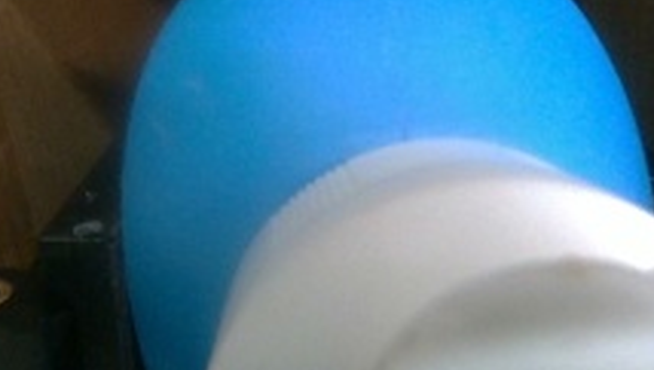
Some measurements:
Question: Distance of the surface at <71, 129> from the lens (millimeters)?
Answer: 98 millimeters.

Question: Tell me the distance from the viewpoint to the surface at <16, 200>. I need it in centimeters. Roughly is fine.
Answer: It's about 8 centimeters away.

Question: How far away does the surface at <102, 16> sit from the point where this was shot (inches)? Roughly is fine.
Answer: It's roughly 5 inches from the lens.

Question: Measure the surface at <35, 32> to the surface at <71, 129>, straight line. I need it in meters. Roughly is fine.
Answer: About 0.02 meters.

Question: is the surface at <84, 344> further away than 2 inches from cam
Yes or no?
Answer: yes

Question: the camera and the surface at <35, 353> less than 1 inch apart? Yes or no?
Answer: no

